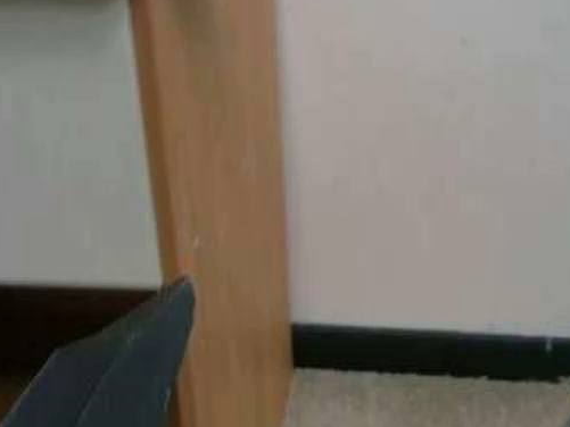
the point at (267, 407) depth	63.2 cm
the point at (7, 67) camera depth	36.2 cm
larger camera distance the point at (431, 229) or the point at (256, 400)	The point at (431, 229)
